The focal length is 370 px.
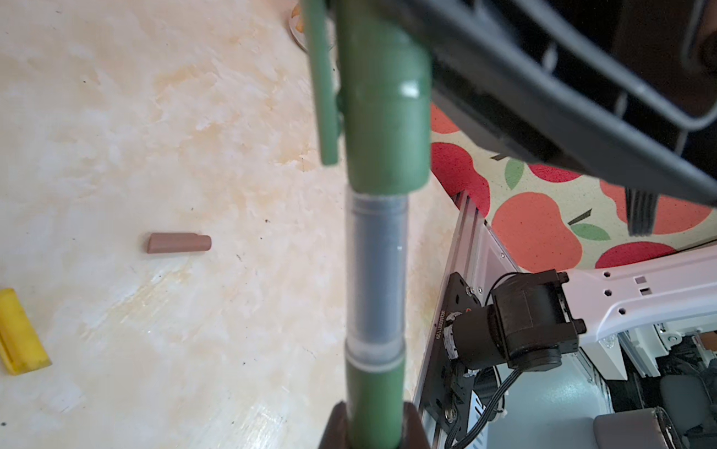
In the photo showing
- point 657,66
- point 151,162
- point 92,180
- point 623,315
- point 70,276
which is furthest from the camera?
point 623,315

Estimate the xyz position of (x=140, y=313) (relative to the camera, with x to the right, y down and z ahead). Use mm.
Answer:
(-136, 51, 238)

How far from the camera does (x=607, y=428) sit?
668 millimetres

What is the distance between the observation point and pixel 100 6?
11.69 inches

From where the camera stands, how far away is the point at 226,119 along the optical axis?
345 mm

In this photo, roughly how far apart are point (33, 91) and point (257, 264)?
18.1 cm

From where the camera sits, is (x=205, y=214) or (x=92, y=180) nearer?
(x=92, y=180)

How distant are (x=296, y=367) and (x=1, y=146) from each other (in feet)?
0.759

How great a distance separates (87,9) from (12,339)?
9.24 inches

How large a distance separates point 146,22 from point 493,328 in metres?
0.441

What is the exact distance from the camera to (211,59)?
0.360 m

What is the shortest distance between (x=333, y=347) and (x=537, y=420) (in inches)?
15.84

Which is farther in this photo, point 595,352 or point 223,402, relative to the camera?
point 595,352

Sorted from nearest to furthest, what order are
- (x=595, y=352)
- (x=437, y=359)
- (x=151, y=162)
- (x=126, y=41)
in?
(x=151, y=162)
(x=126, y=41)
(x=437, y=359)
(x=595, y=352)

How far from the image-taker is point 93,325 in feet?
0.719

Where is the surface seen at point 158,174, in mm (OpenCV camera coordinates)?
(-149, -36, 280)

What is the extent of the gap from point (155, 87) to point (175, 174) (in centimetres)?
7.5

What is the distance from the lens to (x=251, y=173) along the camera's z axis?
1.125ft

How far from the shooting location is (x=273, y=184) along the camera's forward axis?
358mm

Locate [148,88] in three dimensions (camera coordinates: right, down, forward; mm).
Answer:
(-169, -103, 300)

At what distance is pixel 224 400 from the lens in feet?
0.837

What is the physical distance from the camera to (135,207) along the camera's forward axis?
0.851 ft
